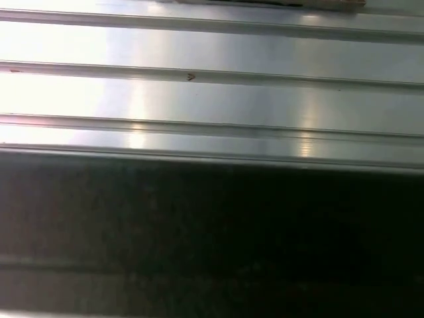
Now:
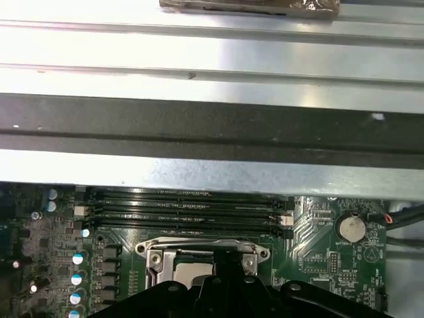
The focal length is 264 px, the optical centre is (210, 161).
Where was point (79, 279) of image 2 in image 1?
out of view
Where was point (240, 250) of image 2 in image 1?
hidden
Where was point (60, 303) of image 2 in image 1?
out of view
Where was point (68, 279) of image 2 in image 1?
out of view
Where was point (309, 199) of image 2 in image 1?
hidden
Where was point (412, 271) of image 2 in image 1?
out of view
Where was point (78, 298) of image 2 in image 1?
out of view
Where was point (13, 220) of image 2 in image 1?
out of view
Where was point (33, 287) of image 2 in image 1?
out of view
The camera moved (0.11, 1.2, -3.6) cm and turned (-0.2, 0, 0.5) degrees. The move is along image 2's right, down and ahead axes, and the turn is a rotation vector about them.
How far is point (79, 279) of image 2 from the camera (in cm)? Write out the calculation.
Same point in image 1: out of view, so can't triangulate
Estimated depth ~ 18.9 cm
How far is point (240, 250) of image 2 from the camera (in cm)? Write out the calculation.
Same point in image 1: hidden, so can't triangulate
Estimated depth ~ 19.9 cm
